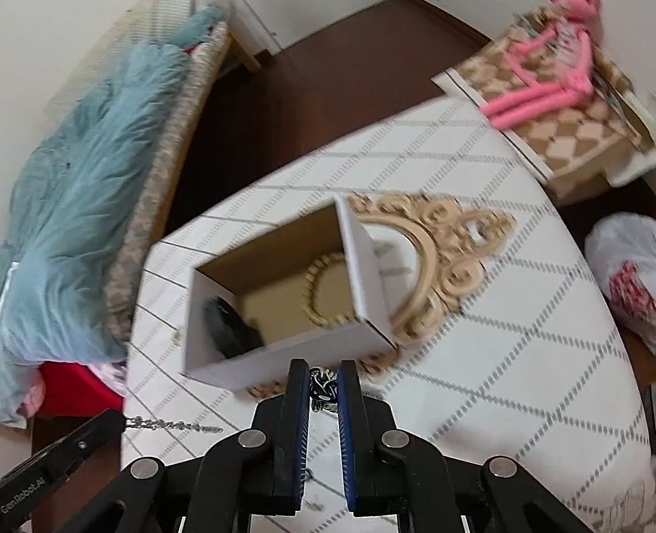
From the camera's viewpoint, the closer of point (x=180, y=244) and point (x=442, y=393) is point (x=442, y=393).
The depth of point (x=334, y=53) is 164 centimetres.
Seen from the camera, point (x=563, y=387) lies at a depth of 20 centimetres.
By my estimate, point (x=604, y=373) is 19 centimetres from the camera.
The 3D distance between point (x=256, y=216) and point (x=563, y=387) comes to 40 centimetres.
From where the picture was taken, point (x=256, y=216) is about 45 centimetres away.
Point (x=41, y=195) is at a depth of 133 centimetres.
